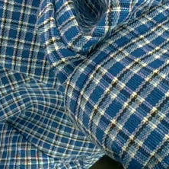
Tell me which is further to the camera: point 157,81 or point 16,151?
point 16,151

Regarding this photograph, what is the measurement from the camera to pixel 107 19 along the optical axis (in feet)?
0.34

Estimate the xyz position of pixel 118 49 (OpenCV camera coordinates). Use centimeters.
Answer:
(1.2, -1.2, 10.5)

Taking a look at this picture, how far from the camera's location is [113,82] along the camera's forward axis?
100mm

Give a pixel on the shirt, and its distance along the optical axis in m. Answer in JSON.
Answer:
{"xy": [144, 106], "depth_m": 0.093}

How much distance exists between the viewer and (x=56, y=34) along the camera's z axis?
0.368ft

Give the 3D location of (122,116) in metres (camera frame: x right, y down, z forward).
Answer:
(0.012, 0.010, 0.095)

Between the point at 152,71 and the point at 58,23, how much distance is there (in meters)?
0.04

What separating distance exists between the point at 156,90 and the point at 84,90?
1.01 inches

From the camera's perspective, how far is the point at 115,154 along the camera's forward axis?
9.4cm

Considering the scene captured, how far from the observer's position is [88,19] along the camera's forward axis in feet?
0.39

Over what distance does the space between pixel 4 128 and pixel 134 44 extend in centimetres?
13.6

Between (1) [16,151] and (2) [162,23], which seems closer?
(2) [162,23]

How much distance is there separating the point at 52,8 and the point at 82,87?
0.111ft

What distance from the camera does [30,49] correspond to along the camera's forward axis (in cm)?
16.1

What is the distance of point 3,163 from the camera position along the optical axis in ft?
0.68

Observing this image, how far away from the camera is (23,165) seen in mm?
209
